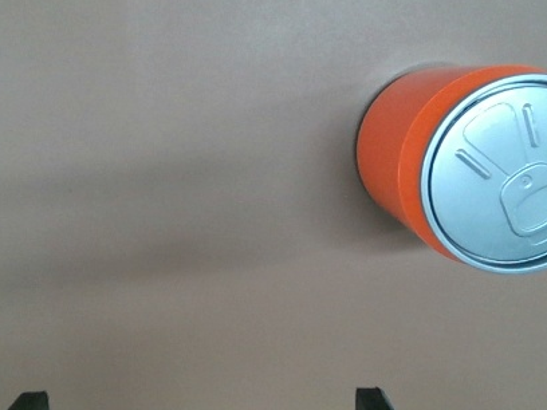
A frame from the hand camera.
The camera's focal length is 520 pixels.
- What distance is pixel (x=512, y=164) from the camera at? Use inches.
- About 17.1 inches
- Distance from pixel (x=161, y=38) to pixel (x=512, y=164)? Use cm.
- About 38.4 centimeters
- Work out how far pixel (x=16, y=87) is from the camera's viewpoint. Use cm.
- About 57.9 centimeters
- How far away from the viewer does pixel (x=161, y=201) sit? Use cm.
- About 62.1 centimeters
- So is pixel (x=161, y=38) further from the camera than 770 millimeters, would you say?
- No
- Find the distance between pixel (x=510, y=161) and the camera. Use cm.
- About 43.3 centimeters
